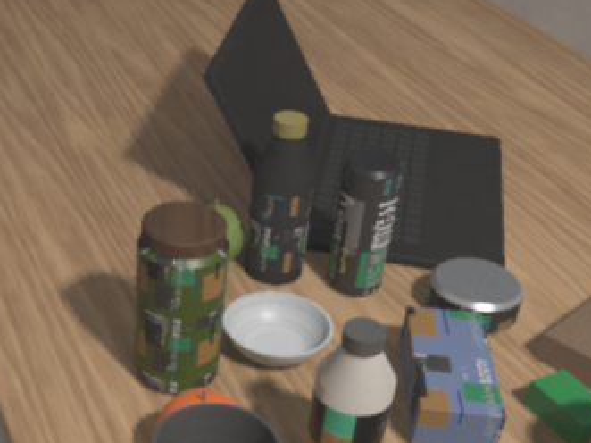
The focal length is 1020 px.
Length of the straight line joining the spot at pixel x=479, y=417 and the laptop located at x=436, y=159? Use mm.
Answer:
490 millimetres.
Report the depth value at the block located at x=565, y=408. Use mm.
Answer:
838 millimetres.
Depth order question: does the laptop located at x=436, y=159 come after the can located at x=477, y=292 going away from the camera? Reply YES or NO.
Answer:
YES.
Can you tell how far the spot at pixel x=299, y=63 is from the camera? Use mm.
Answer:
1255 millimetres.
What's the depth of the spot at pixel x=295, y=397 in this frame? Use mm.
Answer:
852 millimetres.
camera distance: the spot at pixel x=370, y=192 less than the spot at pixel x=472, y=190? Reply YES or NO.
Answer:
YES.
